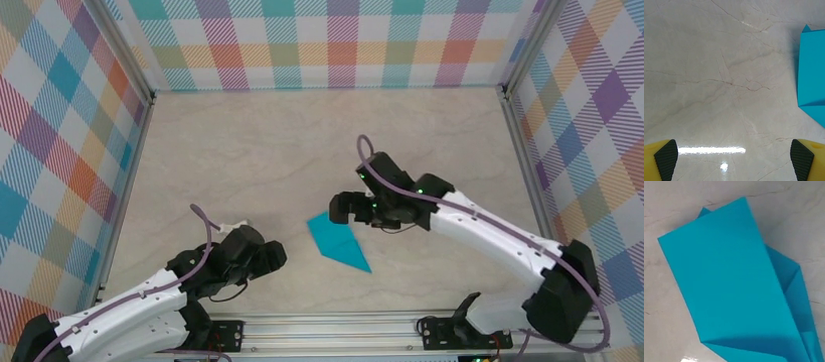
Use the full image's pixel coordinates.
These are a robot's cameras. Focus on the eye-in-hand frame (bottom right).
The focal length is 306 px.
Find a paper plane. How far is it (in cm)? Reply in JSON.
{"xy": [755, 318], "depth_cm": 21.7}
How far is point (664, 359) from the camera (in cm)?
28.3
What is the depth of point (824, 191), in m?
0.211
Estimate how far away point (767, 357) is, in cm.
20.6
